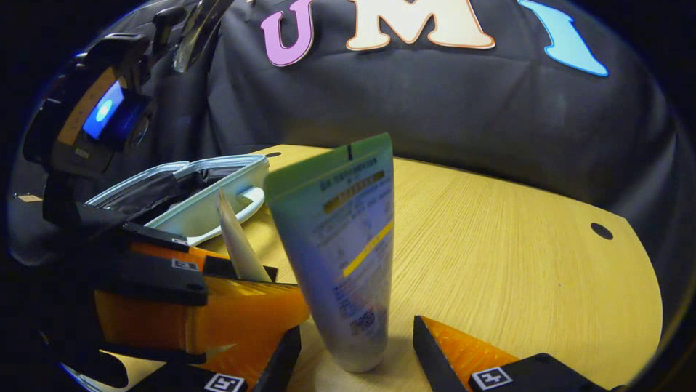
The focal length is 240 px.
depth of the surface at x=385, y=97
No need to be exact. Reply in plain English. In camera coordinates, the surface at x=385, y=97 has a depth of 56cm.
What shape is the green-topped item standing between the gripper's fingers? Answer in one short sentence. It is a tapered tube, wide and flat at the top and narrower at the bottom.
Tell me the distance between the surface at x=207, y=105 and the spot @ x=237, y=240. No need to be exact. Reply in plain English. The direct distance between the surface at x=207, y=105 and the spot @ x=237, y=240 works out to 118cm.
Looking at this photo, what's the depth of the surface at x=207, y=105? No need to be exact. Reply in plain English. The camera's distance to the surface at x=207, y=105 comes out to 94cm.
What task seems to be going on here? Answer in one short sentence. A gripper seems to be picking up or placing a squeeze tube on the table.
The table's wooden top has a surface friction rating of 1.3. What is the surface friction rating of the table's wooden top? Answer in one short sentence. The table's wooden top has a surface friction rating of 1.3.
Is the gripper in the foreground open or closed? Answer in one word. Open
